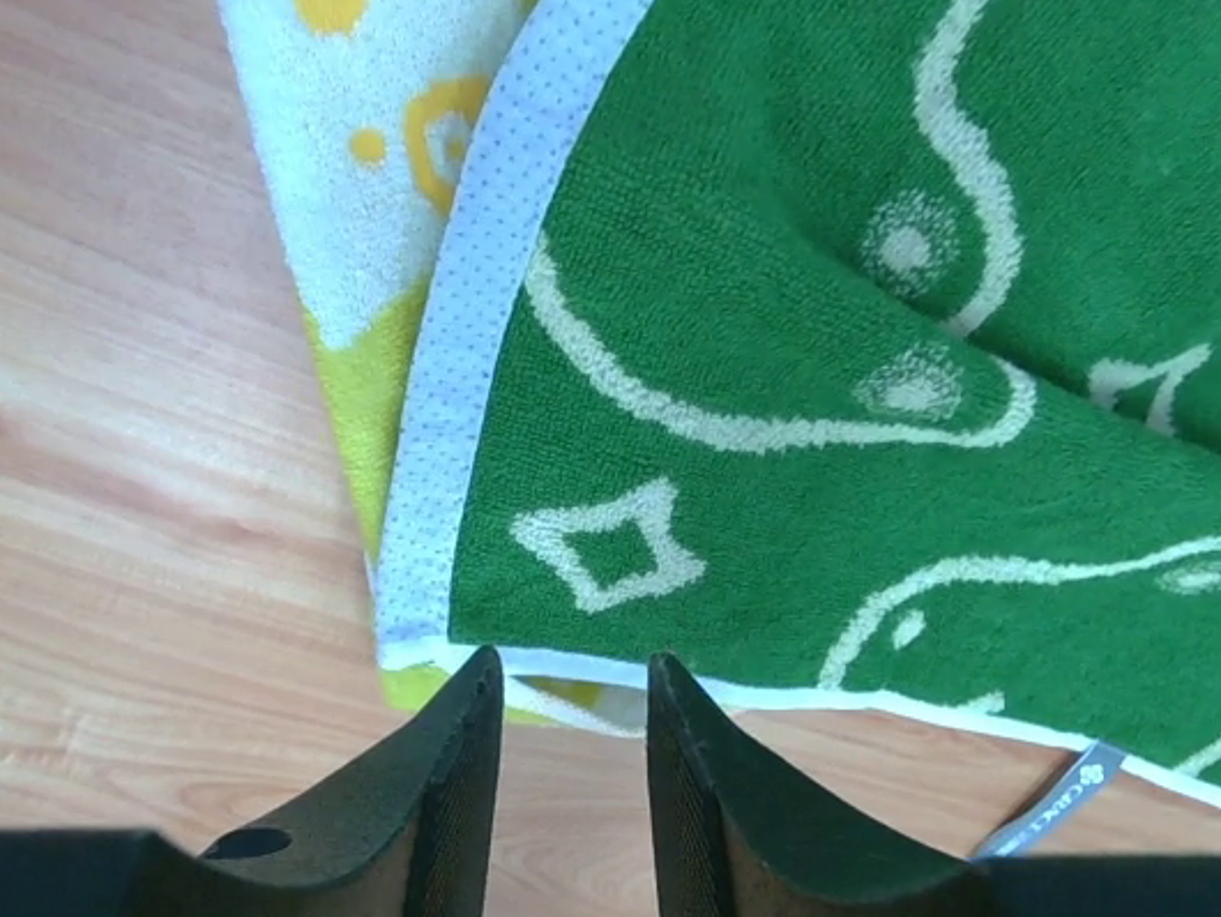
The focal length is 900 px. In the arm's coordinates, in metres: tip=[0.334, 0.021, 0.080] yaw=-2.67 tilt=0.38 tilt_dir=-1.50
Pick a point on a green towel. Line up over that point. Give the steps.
Green towel: pixel (878, 392)
Spot straight below the gripper: (534, 516)
Error right in the image ≈ 0.071 m
Error up in the image ≈ 0.029 m
Image right, in the arm's axes = (cos(yaw), sin(yaw)) = (cos(-2.67), sin(-2.67)) = (-0.891, -0.454)
Image up, in the arm's axes = (-sin(yaw), cos(yaw)) = (0.454, -0.891)
Move = error right · image right + error up · image up = 0.071 · (-0.891, -0.454) + 0.029 · (0.454, -0.891) = (-0.050, -0.058) m
Goal = tip + move = (0.334, 0.021) + (-0.050, -0.058) = (0.284, -0.037) m
Distance to move = √((-0.050)² + (-0.058)²) = 0.077 m
Lined up before the move (within 0.02 m)? 0.077 ≥ 0.02, so no
